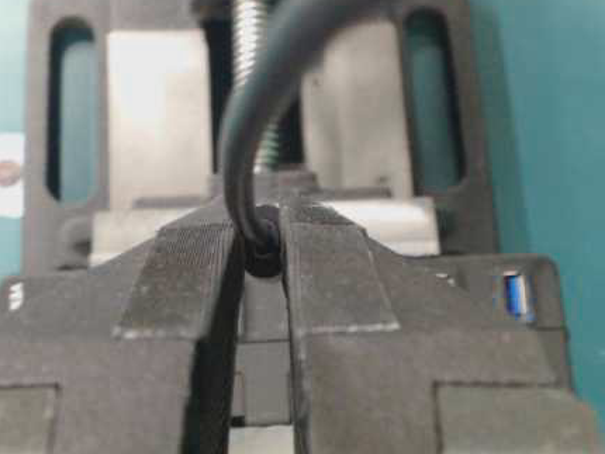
Along the viewing direction, how far away is the spot at x=103, y=118?
a: 68.6 centimeters
b: 31.5 centimeters
b
Compute the norm of the vector from the spot at x=121, y=59 to the spot at x=529, y=58.
a: 22.0 centimeters
b: 15.1 centimeters
c: 10.4 centimeters
b
What depth would a depth sensor at the camera report for the spot at x=581, y=153?
a: 15.3 centimeters
b: 33.5 centimeters
b
